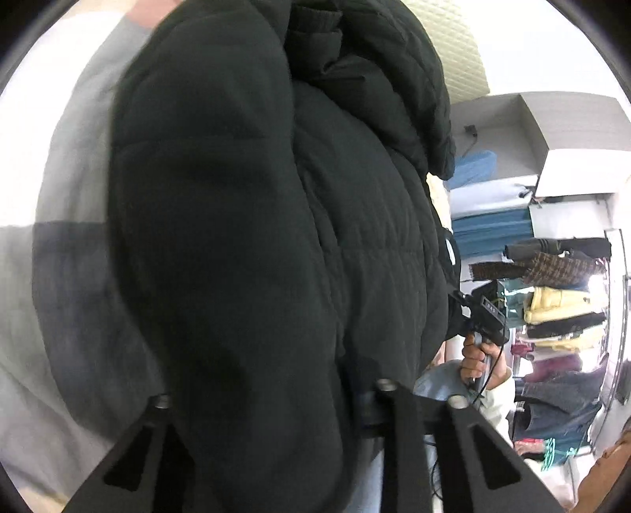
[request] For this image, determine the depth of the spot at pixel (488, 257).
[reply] 1857 millimeters
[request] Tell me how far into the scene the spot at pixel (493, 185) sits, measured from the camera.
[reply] 1294 millimeters
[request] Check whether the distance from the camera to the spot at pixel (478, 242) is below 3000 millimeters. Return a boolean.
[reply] true
